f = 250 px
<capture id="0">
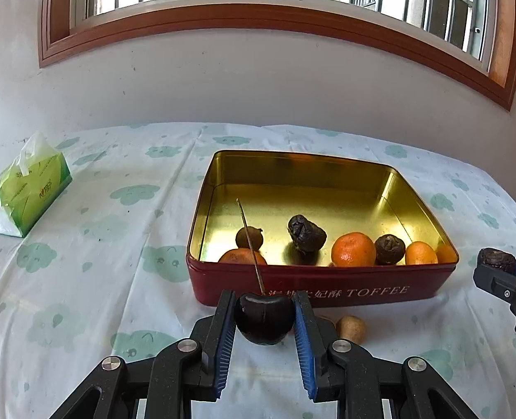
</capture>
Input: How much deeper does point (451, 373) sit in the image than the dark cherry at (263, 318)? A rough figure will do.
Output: 3 centimetres
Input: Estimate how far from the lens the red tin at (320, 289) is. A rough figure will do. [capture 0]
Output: 17 centimetres
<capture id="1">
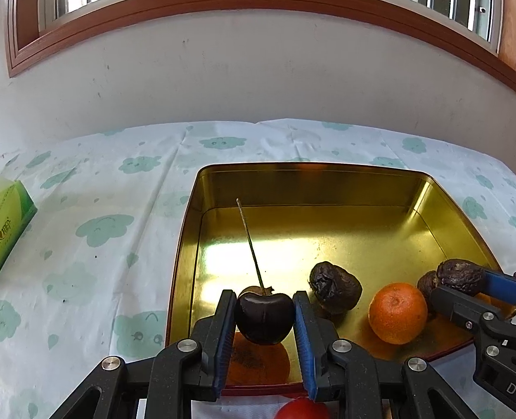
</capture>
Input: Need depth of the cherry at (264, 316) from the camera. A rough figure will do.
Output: 10 centimetres
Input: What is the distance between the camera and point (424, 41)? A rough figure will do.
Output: 40 centimetres
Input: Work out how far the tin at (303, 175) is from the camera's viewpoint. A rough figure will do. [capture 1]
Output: 23 centimetres
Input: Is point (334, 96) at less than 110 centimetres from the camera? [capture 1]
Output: Yes
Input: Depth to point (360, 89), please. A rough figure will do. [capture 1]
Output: 50 centimetres
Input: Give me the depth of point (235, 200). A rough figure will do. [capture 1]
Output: 24 centimetres
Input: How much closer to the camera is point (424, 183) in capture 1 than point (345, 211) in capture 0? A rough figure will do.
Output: 7 centimetres
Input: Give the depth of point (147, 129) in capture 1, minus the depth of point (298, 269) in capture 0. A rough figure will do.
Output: 25 centimetres
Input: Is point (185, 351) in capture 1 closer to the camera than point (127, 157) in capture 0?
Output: Yes
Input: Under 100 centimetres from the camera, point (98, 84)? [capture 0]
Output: Yes
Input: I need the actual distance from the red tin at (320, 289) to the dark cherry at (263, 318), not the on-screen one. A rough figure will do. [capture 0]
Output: 9 centimetres
